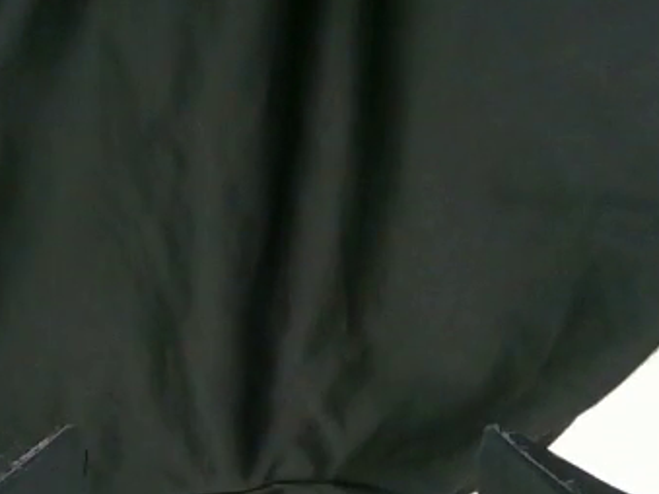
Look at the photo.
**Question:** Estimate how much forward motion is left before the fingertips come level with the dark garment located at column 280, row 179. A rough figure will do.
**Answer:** 11 centimeters

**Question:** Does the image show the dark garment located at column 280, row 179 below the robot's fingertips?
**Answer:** no

